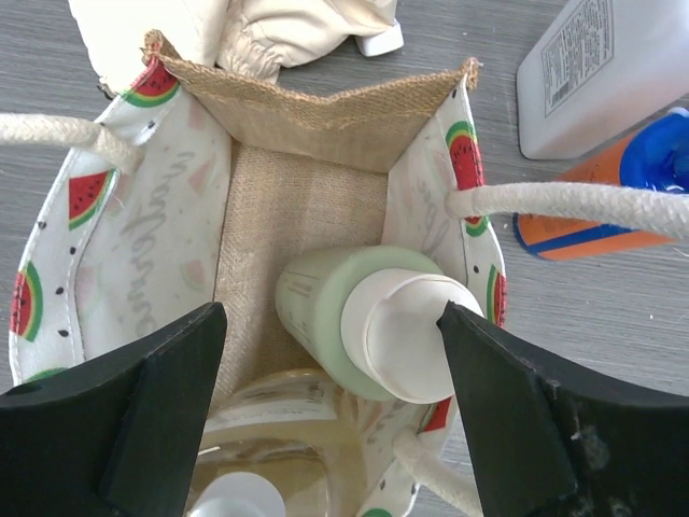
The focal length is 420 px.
Is it point column 291, row 177 or point column 180, row 159 that's closer to the camera?
Point column 180, row 159.
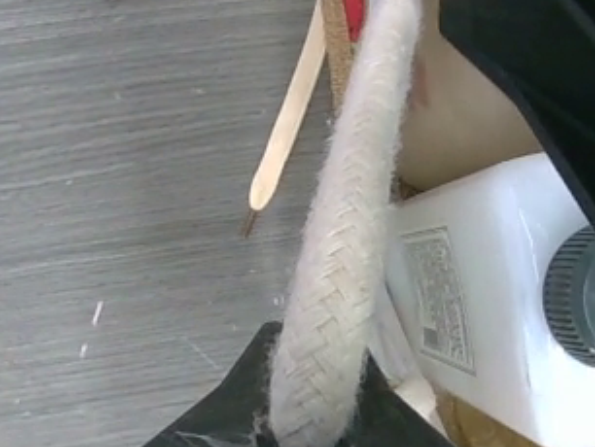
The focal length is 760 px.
Is it point column 86, row 82 or point column 380, row 383 that's closer to the camera?
Point column 380, row 383.
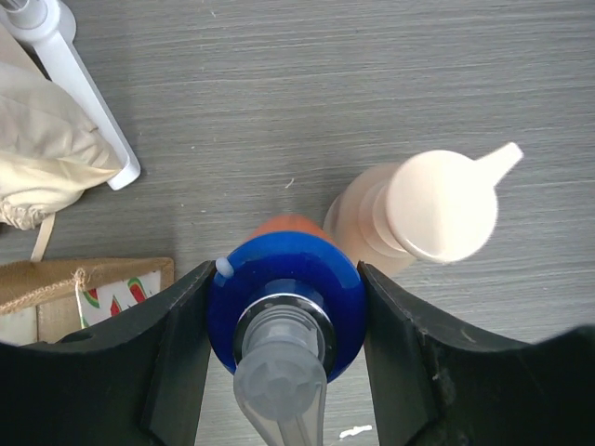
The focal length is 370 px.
Is it point column 16, row 206 or point column 287, row 247 that's closer to the camera?
Point column 287, row 247.
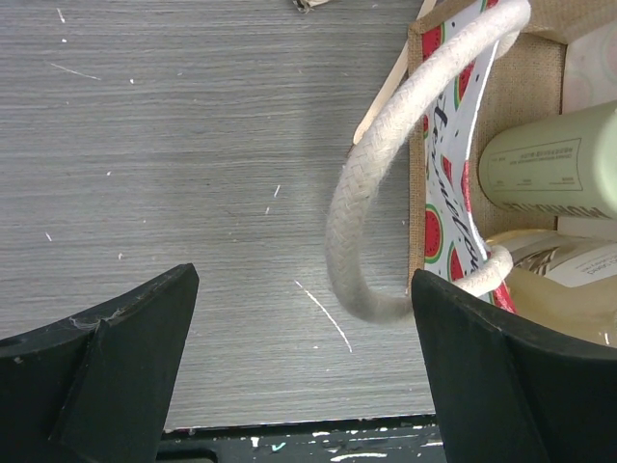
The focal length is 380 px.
Is it point column 47, row 282 or point column 54, row 425 that's closer to the camera?
Point column 54, row 425.
